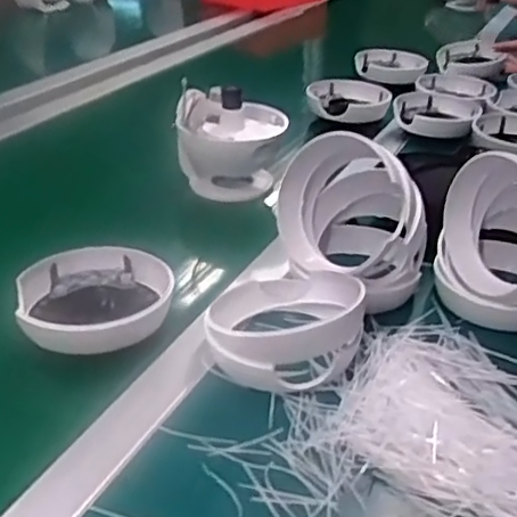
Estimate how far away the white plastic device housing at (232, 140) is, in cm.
80.8
